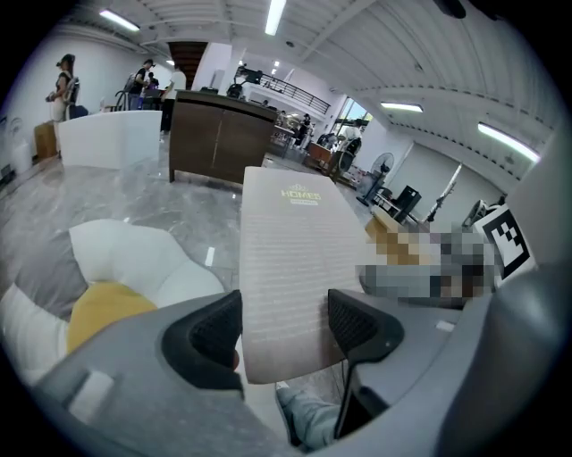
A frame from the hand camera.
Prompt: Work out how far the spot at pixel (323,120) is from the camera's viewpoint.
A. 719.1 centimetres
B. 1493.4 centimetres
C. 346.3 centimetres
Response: A

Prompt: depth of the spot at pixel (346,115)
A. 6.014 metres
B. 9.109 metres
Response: A

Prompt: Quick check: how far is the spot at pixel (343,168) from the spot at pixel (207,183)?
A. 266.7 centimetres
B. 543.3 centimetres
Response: A

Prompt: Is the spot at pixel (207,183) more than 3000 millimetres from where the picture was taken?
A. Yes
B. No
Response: B

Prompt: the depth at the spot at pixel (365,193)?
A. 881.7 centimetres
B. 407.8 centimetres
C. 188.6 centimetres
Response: B

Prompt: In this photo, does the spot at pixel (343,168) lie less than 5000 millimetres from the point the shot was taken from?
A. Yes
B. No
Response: A

